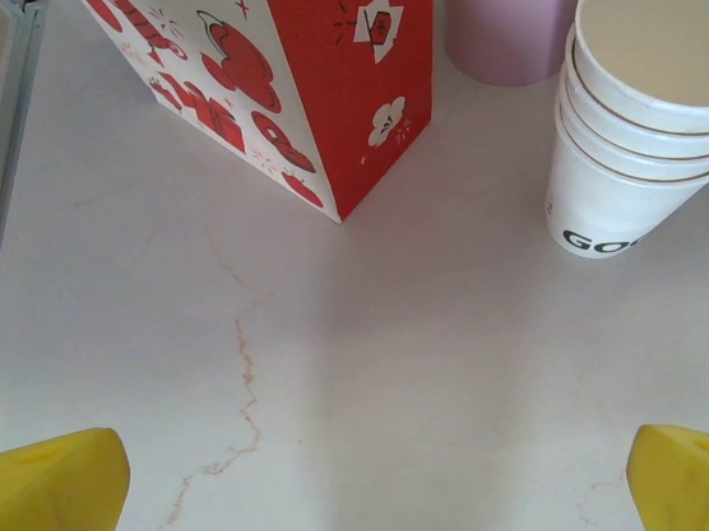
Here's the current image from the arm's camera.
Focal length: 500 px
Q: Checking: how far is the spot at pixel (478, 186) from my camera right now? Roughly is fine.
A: It's about 0.35 m away.
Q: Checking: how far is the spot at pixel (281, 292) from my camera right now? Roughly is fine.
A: It's about 0.34 m away.
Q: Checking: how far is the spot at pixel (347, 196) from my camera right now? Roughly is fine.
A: It's about 0.34 m away.
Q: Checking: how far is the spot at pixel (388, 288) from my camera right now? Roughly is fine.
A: It's about 0.33 m away.
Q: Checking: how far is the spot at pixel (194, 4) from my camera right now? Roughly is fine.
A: It's about 0.23 m away.
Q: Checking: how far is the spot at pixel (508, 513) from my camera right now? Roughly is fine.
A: It's about 0.27 m away.
